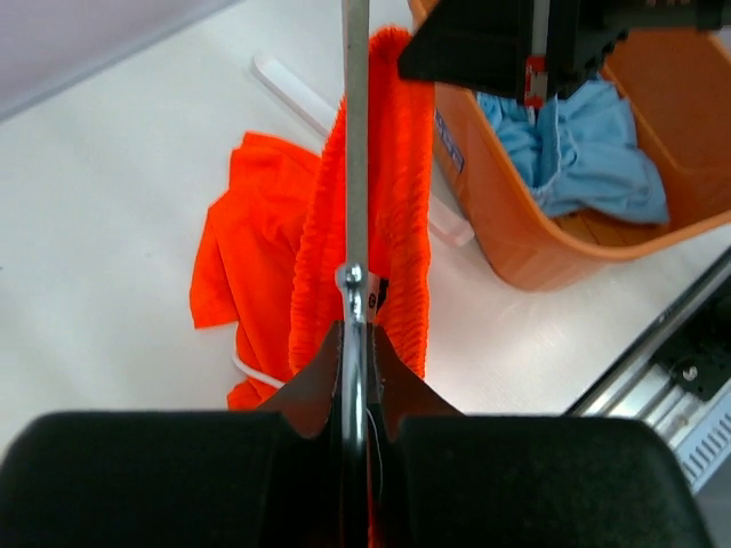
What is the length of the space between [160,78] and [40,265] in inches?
11.37

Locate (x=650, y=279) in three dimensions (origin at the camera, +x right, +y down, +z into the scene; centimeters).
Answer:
(34.5, 0.1, 53.8)

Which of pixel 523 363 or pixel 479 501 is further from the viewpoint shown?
pixel 523 363

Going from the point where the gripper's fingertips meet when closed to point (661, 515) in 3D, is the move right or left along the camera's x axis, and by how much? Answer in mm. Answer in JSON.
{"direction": "right", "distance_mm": 22}

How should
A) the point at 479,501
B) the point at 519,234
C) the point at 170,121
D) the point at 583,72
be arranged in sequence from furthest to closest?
the point at 170,121 > the point at 519,234 > the point at 583,72 > the point at 479,501

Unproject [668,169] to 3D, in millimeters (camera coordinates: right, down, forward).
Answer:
(359, -129, 525)

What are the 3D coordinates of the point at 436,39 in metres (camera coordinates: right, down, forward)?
(0.034, -0.117, 0.217)

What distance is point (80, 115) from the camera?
57.0 centimetres

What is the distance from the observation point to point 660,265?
54.5cm

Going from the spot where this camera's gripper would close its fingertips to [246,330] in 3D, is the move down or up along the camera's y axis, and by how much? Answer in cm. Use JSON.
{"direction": "down", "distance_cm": 3.6}

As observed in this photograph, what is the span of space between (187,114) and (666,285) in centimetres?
64.0

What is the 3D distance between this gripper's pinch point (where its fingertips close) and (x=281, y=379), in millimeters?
333

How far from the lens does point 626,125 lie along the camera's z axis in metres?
0.528

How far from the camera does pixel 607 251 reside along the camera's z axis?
14.06 inches

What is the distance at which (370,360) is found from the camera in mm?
108

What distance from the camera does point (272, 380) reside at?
1.499 ft

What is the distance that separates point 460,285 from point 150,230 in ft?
1.219

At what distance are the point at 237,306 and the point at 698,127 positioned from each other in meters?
0.542

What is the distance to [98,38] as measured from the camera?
0.585m

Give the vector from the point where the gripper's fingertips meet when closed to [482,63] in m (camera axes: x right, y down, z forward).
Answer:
(0.056, -0.121, 0.059)

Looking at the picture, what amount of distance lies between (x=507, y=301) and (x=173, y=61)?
549 mm

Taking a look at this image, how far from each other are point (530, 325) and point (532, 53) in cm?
38.7

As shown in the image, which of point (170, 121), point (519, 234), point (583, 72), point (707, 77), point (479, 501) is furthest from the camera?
point (170, 121)

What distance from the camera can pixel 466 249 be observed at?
1.763 ft

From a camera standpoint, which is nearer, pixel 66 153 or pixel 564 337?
pixel 564 337

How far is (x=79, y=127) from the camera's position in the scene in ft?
1.853

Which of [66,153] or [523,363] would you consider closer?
[523,363]
